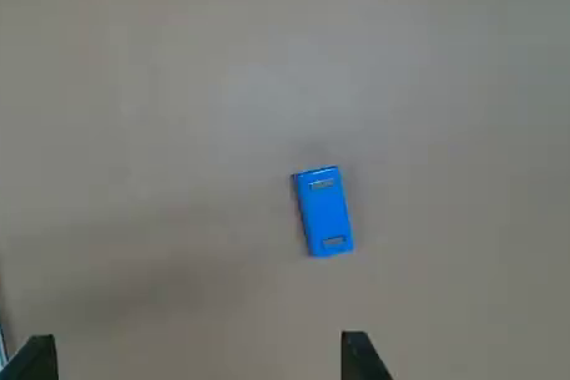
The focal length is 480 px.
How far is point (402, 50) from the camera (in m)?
0.617
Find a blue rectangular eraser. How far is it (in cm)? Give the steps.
Position in the image: (321, 194)
Edge pixels: (315, 170), (332, 254)
Size in pixels = √((332 − 315)² + (254 − 170)²) = 86 px
Physical size ≈ 10.7 cm
Distance = focal length × physical size / size in pixels = 480 × 10.7 / 86 = 59.7 cm
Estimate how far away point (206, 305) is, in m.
0.633
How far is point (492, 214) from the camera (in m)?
0.629
